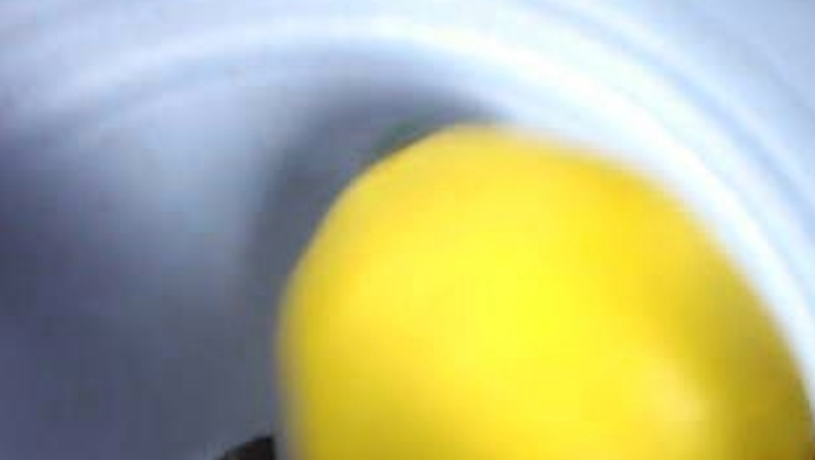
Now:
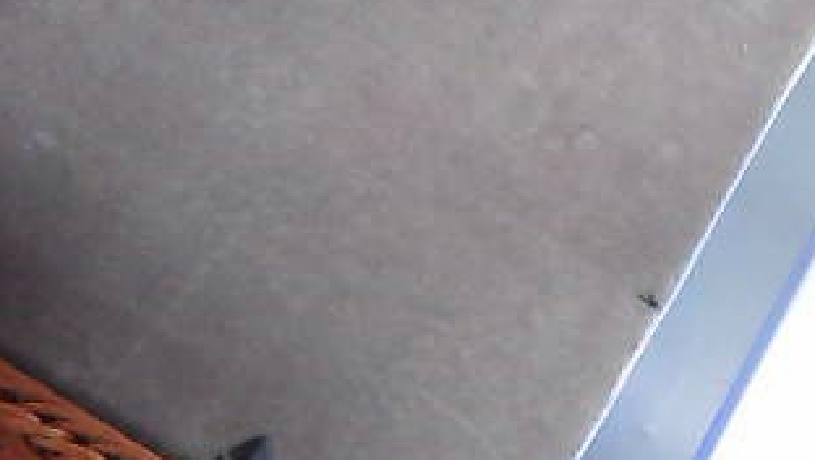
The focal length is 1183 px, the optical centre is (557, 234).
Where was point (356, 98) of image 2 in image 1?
hidden
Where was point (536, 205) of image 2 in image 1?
hidden
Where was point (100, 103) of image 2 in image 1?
out of view
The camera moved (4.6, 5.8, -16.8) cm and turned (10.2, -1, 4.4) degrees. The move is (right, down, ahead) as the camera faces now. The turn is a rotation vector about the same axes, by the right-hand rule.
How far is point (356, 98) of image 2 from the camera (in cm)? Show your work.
In image 1: hidden, so can't triangulate
Depth by eye ≈ 45.0 cm
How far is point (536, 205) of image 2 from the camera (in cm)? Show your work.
In image 1: hidden, so can't triangulate
Depth by eye ≈ 45.6 cm
